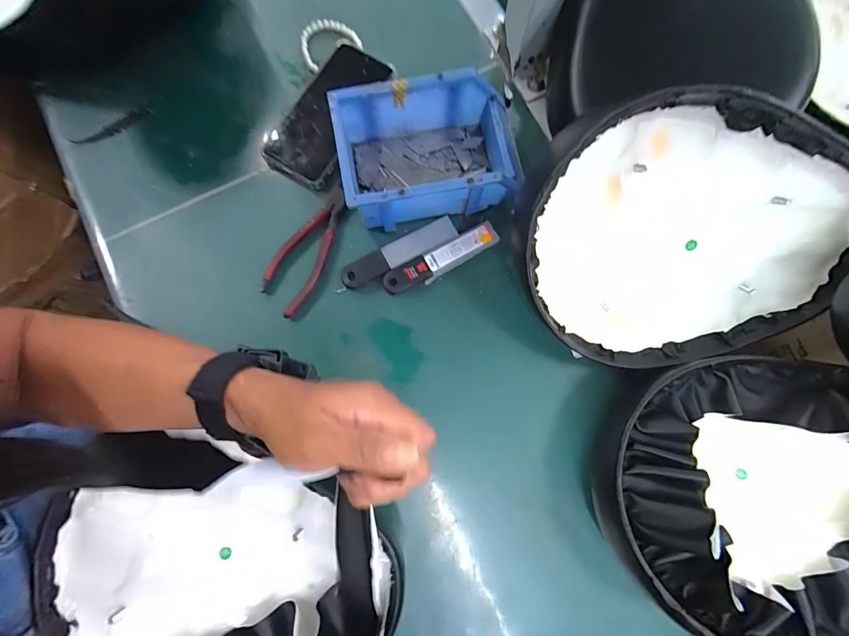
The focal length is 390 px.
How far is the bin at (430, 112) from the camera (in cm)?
39.4
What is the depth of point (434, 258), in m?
0.40
